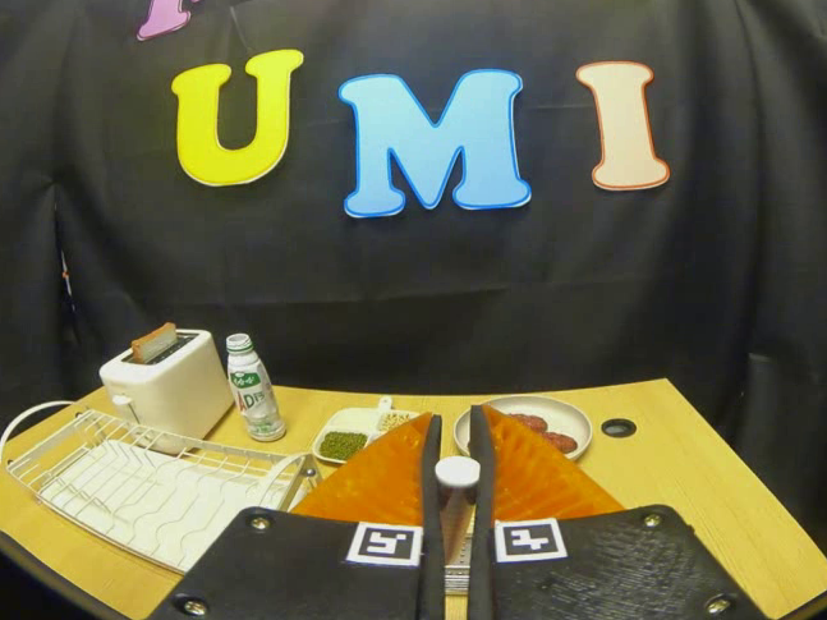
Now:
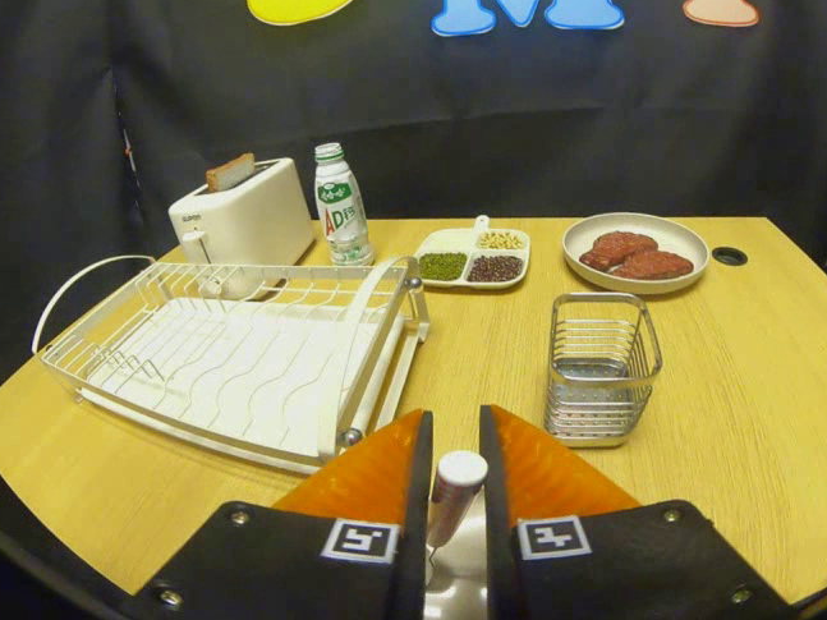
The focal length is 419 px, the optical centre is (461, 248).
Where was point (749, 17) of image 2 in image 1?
[659, 175]
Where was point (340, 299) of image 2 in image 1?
[252, 472]
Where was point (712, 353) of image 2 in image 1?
hidden
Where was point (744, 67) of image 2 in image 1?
[650, 231]
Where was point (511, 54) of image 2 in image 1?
[419, 235]
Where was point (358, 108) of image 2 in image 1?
[275, 282]
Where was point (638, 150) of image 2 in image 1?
[539, 324]
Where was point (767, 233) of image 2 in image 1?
[663, 396]
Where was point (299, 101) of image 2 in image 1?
[221, 267]
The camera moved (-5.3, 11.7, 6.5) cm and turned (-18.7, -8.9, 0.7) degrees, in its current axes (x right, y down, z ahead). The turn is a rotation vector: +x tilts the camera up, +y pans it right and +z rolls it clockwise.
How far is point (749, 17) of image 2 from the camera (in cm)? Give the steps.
Same point in image 1: (659, 175)
Lens distortion: too large to triangulate
Depth ≈ 53.8 cm
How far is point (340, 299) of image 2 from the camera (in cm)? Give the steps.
Same point in image 1: (252, 472)
Lens distortion: too large to triangulate
Depth ≈ 50.5 cm
